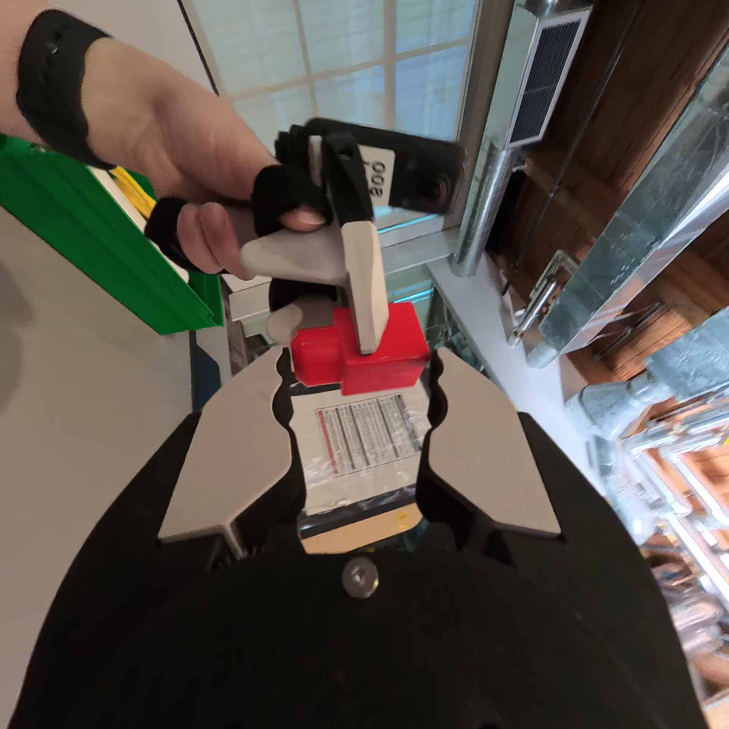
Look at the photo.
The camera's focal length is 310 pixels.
> Depth reading at point (171,22)? Give it in feet. Number only.
6
> Depth reading at point (229,308)? Give it in feet. Number only.
12
> Depth reading at point (292,101)? Give it in feet. Number only.
8
> Depth reading at point (287,125)? Give it in feet. Number only.
8
> Depth reading at point (518,304)? Give it in feet. Number only.
11
> Between point (42,19) and point (509,471), which is further from where the shot was taken?
point (42,19)
